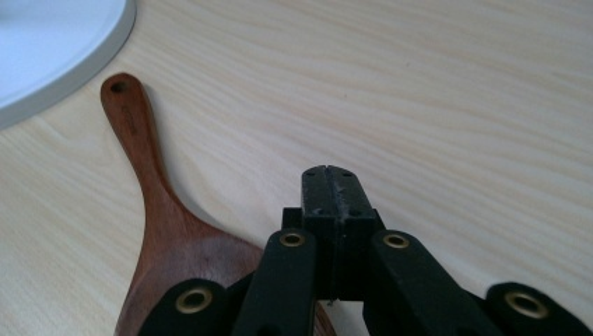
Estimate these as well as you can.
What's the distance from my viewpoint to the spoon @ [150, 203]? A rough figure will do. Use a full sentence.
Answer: The spoon @ [150, 203] appears at a camera distance of 14 centimetres.
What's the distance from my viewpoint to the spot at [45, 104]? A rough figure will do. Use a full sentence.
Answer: The spot at [45, 104] appears at a camera distance of 18 centimetres.
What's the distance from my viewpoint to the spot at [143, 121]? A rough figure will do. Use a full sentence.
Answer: The spot at [143, 121] appears at a camera distance of 16 centimetres.
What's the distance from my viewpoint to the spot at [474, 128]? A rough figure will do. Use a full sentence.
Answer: The spot at [474, 128] appears at a camera distance of 17 centimetres.
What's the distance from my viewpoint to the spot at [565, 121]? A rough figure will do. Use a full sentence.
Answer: The spot at [565, 121] appears at a camera distance of 17 centimetres.
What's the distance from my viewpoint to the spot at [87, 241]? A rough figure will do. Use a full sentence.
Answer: The spot at [87, 241] appears at a camera distance of 14 centimetres.
